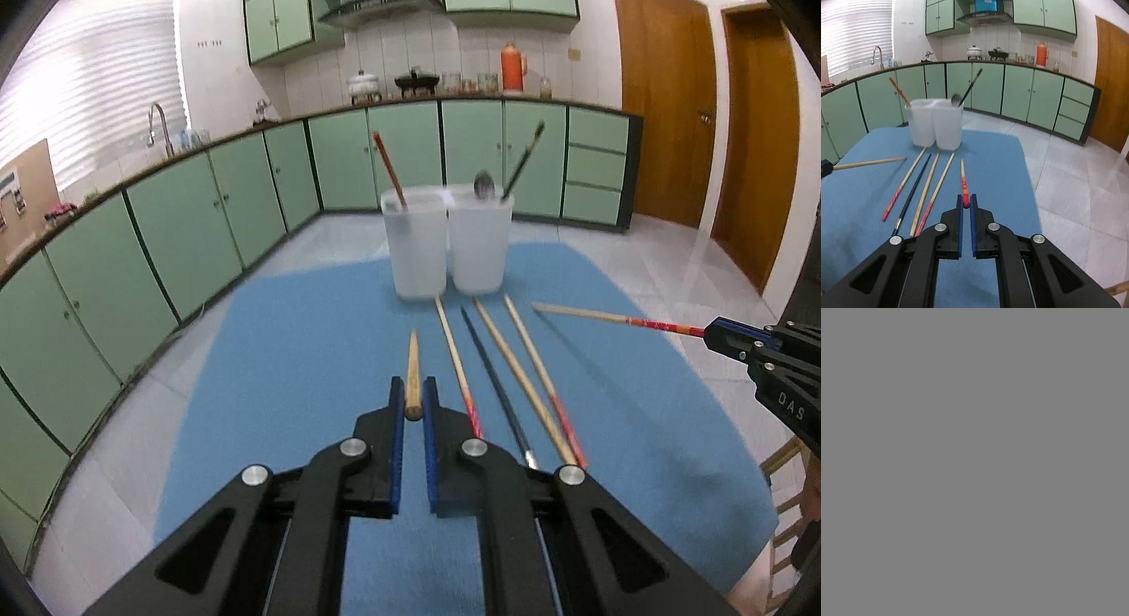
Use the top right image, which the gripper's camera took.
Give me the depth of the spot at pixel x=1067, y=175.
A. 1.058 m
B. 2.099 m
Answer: A
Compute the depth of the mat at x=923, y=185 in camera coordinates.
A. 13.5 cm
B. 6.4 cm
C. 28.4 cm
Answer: C
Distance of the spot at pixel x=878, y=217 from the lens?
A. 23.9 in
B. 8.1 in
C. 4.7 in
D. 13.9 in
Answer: B
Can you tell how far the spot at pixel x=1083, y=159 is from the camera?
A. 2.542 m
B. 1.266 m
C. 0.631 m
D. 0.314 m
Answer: B
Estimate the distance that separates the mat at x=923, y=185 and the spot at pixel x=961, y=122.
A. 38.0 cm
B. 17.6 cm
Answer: B
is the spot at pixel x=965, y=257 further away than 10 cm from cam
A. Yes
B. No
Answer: A
